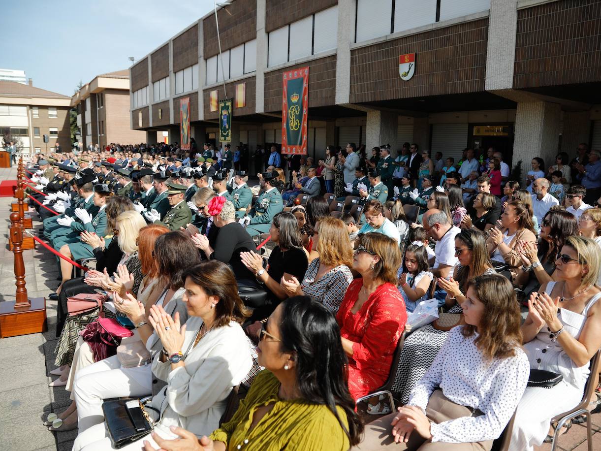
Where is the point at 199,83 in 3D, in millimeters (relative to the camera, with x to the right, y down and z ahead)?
(-5733, -8040, 25201)

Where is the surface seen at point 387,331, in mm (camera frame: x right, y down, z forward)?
(568, 687, 2871)

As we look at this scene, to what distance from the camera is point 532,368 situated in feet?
9.80

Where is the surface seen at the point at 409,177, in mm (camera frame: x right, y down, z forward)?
(3168, -1377, 12759)

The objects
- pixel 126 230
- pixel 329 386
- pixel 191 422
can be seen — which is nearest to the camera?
pixel 329 386

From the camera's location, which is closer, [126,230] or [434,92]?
[126,230]

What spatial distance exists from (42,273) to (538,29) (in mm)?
10497

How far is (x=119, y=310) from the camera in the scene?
333 centimetres

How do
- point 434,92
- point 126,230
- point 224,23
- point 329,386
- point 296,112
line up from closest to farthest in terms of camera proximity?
point 329,386, point 126,230, point 434,92, point 296,112, point 224,23

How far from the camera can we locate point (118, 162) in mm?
19058

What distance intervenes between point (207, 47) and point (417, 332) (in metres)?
23.6

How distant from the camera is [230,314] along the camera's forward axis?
2776mm

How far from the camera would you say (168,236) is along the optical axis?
12.1 ft

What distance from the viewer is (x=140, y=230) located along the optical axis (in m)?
4.56

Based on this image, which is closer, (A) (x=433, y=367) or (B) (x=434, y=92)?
(A) (x=433, y=367)

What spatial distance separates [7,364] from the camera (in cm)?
459

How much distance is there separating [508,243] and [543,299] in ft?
8.71

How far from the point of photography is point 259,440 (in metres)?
1.97

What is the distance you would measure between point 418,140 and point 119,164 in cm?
1120

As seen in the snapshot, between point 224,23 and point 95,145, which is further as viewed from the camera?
point 95,145

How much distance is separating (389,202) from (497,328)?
6088 millimetres

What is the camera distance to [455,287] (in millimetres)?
3465

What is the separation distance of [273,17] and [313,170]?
8113mm
